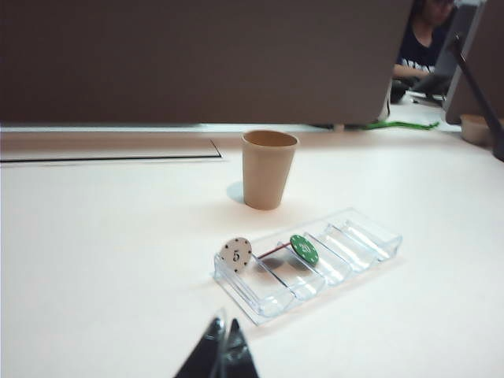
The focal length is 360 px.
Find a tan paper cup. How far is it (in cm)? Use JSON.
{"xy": [268, 168], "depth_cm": 44.2}
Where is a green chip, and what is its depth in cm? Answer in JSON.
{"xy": [305, 249], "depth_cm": 37.9}
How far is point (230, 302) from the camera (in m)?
0.320
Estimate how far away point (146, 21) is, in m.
0.598
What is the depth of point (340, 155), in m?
0.701
